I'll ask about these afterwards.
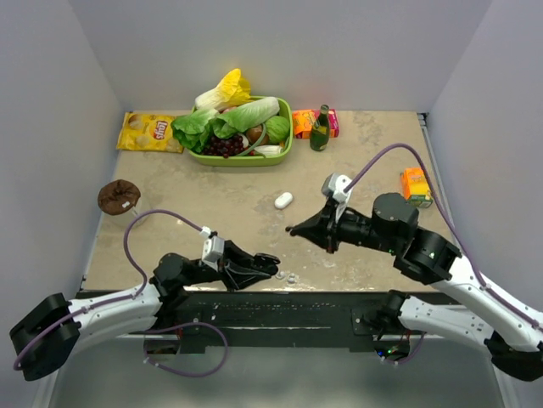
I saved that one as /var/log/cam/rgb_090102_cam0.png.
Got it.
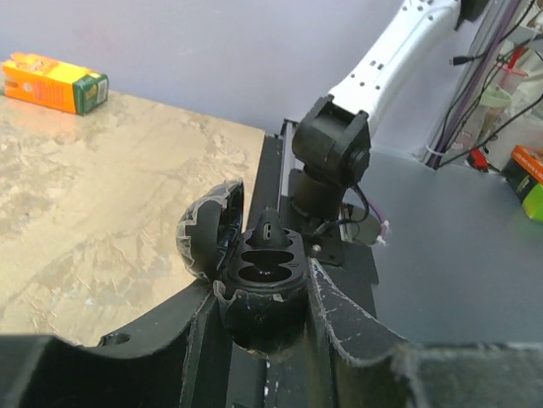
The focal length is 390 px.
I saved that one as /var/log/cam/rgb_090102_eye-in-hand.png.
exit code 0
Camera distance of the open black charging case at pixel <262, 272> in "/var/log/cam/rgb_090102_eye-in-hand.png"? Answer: 11.8 centimetres
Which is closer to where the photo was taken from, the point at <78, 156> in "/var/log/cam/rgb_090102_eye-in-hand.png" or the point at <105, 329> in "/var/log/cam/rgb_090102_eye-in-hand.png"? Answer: The point at <105, 329> in "/var/log/cam/rgb_090102_eye-in-hand.png"
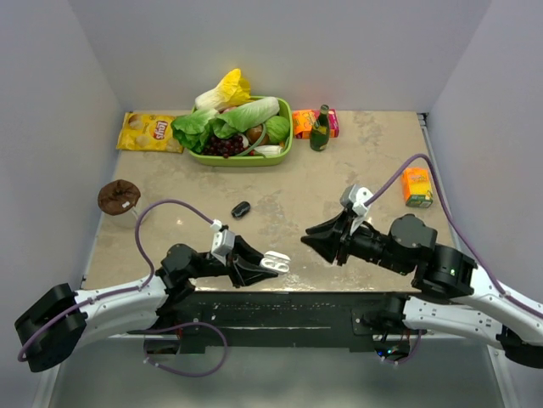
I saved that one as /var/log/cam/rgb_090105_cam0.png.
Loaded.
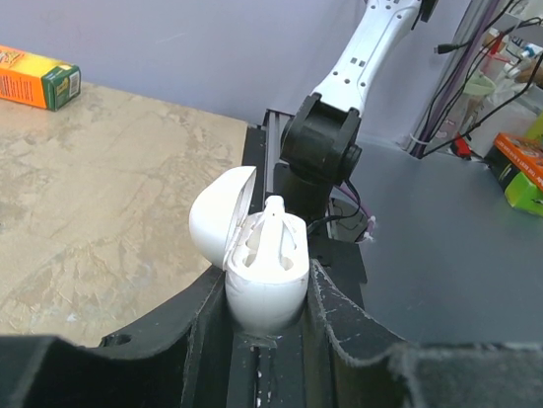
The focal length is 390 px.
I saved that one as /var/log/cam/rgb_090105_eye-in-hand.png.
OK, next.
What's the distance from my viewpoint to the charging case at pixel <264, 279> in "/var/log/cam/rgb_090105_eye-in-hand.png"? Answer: 10.2 centimetres
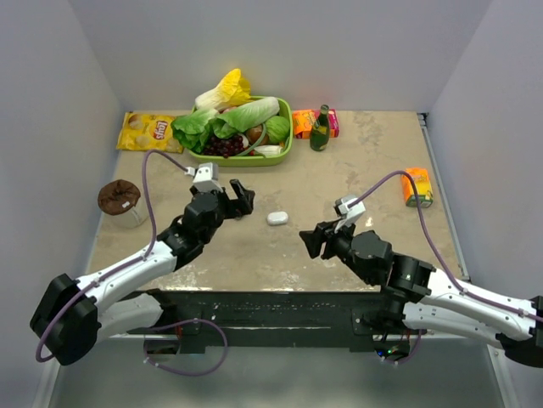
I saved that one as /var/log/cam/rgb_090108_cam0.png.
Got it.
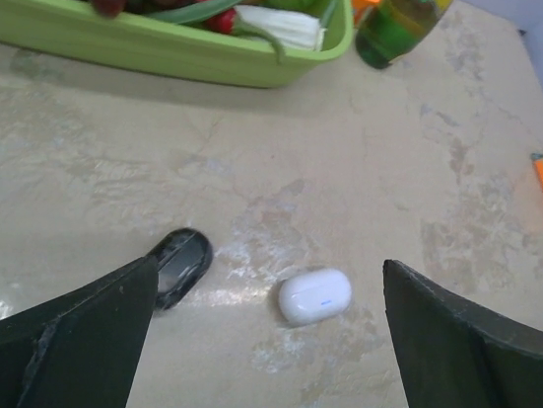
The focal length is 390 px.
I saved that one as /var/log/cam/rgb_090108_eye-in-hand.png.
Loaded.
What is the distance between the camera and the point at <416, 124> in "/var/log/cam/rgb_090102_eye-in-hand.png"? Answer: 73.8 centimetres
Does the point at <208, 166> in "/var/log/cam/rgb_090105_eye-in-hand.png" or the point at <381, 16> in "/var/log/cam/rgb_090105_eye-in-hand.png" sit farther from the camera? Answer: The point at <208, 166> in "/var/log/cam/rgb_090105_eye-in-hand.png"
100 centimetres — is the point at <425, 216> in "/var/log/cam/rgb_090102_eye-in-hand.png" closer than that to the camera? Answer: Yes
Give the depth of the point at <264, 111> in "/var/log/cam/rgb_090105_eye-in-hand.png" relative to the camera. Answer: 73.4 centimetres
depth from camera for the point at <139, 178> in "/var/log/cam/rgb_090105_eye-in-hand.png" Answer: 49.6 centimetres
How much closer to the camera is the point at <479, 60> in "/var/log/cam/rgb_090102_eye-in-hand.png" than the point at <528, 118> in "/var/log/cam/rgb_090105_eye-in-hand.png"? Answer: 13.2 centimetres
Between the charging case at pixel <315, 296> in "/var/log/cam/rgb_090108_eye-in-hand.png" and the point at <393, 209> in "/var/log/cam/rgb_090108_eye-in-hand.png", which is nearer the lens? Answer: The charging case at pixel <315, 296> in "/var/log/cam/rgb_090108_eye-in-hand.png"
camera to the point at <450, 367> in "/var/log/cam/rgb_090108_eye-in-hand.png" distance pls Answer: 8.6 centimetres
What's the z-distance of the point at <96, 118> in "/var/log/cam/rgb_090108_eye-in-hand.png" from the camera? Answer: 30.9 centimetres
